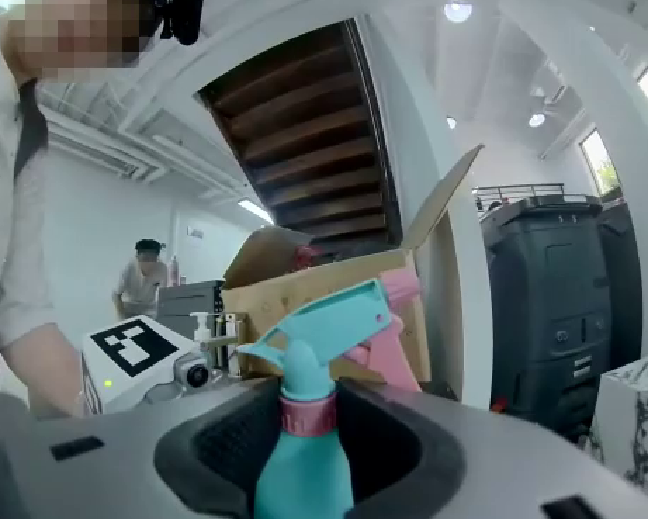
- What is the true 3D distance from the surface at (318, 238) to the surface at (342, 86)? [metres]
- 1.56 m
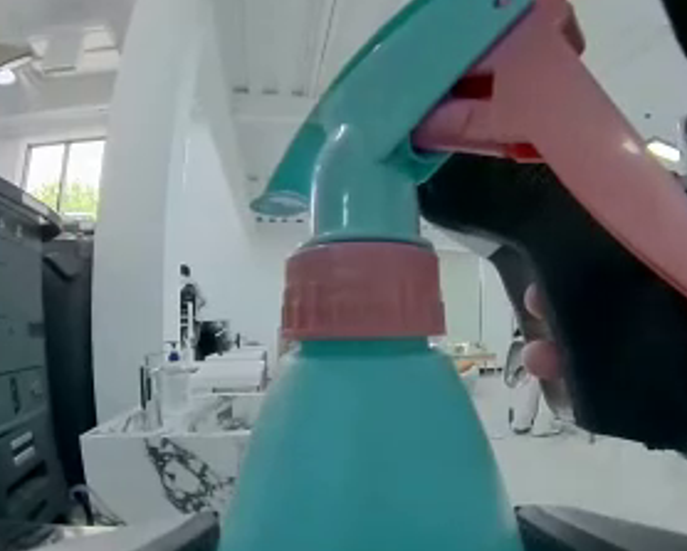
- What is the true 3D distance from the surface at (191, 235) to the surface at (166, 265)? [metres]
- 4.16 m
